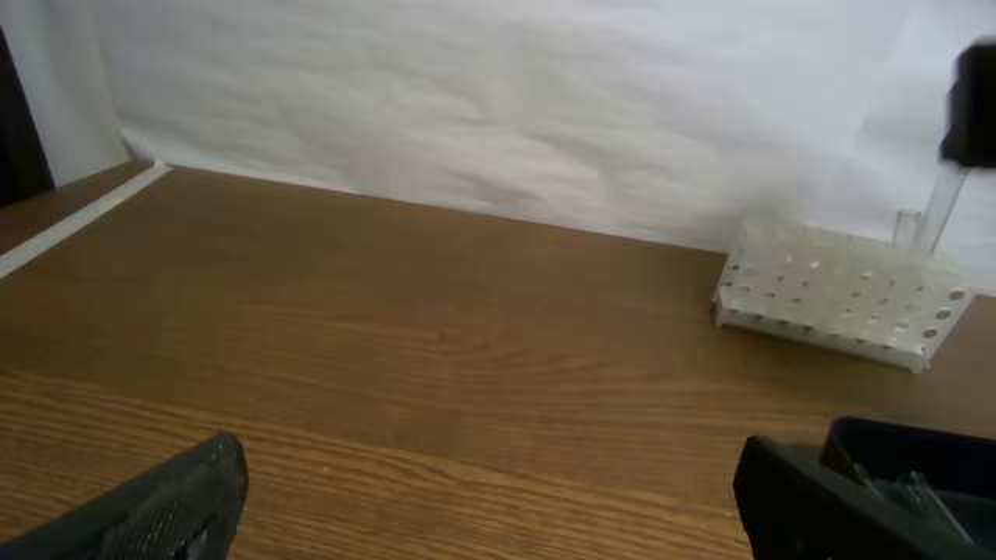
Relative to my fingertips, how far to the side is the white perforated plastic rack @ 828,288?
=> Right: 28.3 cm
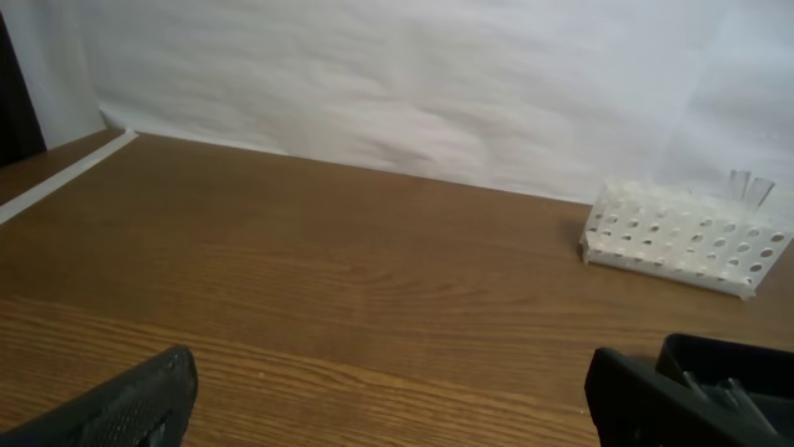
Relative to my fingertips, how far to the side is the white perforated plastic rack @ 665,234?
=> Right: 28.8 cm
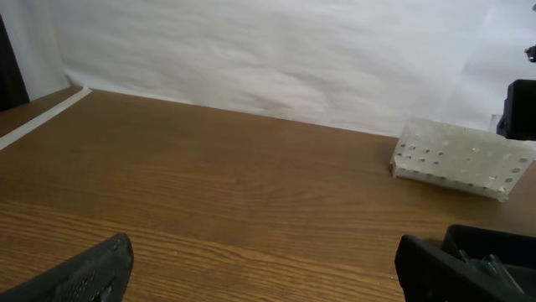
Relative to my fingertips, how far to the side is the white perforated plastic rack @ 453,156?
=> Right: 29.4 cm
